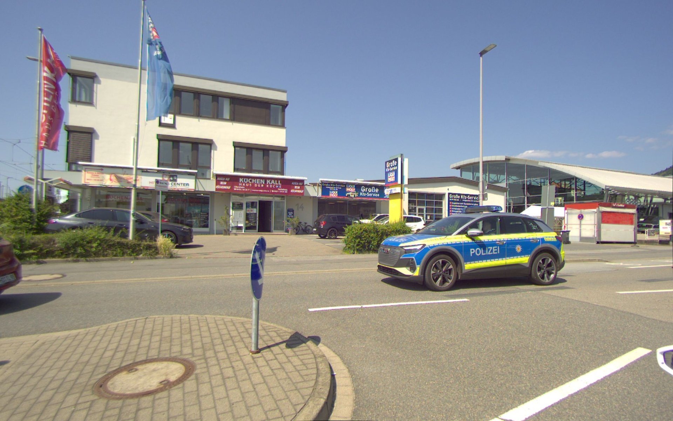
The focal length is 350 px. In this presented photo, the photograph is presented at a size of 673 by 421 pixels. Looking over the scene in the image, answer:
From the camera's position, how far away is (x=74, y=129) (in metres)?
21.8

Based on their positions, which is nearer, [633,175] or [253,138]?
[253,138]

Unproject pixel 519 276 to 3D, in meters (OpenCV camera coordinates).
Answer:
(4.68, 1.58, 8.96)

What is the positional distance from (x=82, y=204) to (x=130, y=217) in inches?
687

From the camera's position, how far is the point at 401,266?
7.40 m

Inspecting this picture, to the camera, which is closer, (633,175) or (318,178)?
(318,178)

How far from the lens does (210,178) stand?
81.1 feet

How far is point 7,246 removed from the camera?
17.9 feet

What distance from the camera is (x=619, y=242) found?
74.5 ft

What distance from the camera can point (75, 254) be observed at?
10038 mm

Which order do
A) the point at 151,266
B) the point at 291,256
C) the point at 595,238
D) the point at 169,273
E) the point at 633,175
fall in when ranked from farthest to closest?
1. the point at 633,175
2. the point at 595,238
3. the point at 291,256
4. the point at 151,266
5. the point at 169,273

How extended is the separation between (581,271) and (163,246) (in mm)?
12843

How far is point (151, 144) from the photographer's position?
23423mm

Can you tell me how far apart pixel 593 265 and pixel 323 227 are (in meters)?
12.5

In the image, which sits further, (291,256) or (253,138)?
(253,138)

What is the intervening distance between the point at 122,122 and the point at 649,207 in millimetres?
50674

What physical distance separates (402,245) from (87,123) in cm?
2379

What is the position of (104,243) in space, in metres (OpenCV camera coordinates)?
(-7.04, 0.88, 10.38)

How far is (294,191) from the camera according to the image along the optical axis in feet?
80.0

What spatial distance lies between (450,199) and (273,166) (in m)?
16.5

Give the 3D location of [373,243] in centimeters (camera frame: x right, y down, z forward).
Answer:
(136, 116, 1384)

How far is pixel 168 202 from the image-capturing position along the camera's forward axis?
24.0 meters

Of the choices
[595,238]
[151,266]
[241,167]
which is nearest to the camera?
[151,266]
